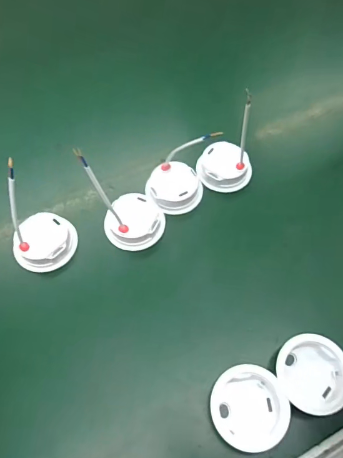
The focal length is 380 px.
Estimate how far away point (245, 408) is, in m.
0.354
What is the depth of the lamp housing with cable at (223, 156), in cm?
45.5
